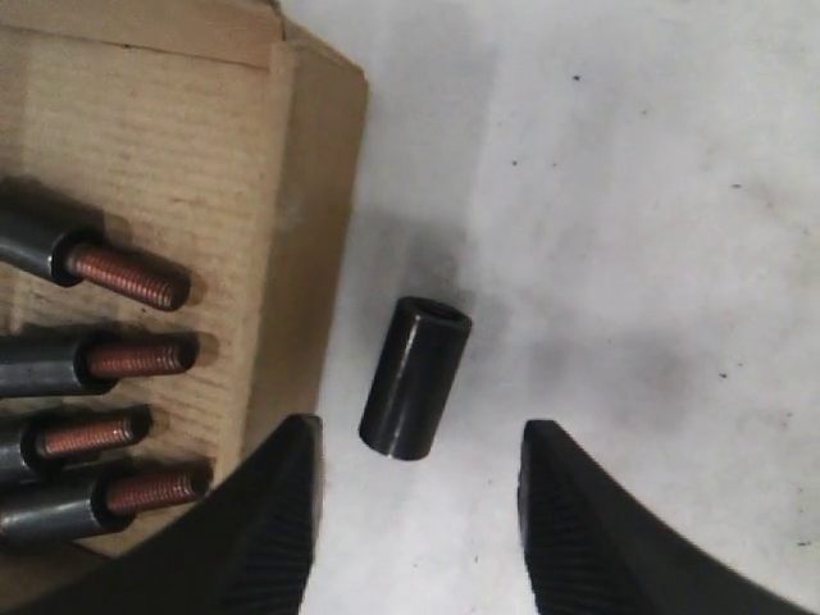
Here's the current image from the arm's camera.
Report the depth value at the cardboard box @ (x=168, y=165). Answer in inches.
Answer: 6.5 inches.
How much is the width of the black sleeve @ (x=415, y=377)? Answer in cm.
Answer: 1.7 centimeters.
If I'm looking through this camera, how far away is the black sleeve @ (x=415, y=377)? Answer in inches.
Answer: 5.5 inches.
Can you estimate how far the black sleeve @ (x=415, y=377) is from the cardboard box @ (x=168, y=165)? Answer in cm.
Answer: 8.7 centimeters.
